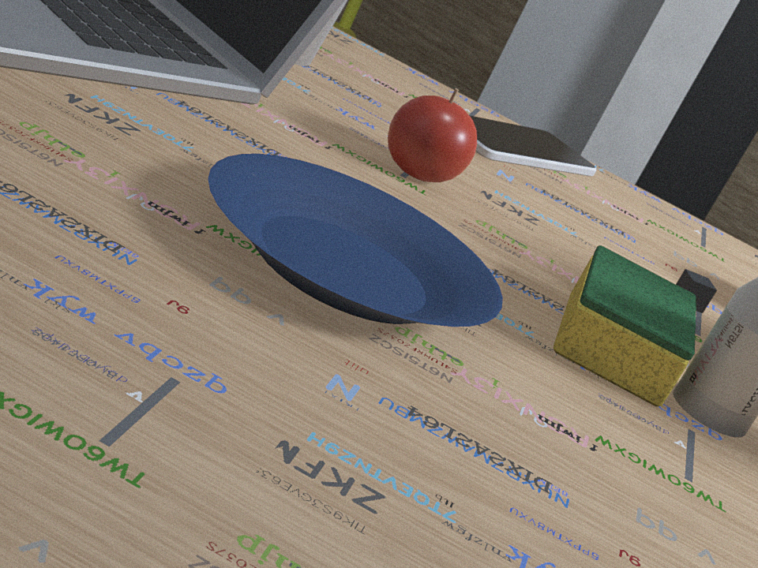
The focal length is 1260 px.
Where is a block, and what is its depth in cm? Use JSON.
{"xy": [698, 288], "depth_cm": 87.4}
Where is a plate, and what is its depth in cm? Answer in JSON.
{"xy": [354, 243], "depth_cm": 70.2}
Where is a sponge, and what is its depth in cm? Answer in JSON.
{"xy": [628, 326], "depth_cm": 68.5}
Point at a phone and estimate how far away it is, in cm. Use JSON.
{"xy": [527, 147], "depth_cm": 104.1}
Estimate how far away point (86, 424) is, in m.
0.451
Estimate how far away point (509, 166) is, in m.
0.998
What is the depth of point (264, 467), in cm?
47.6
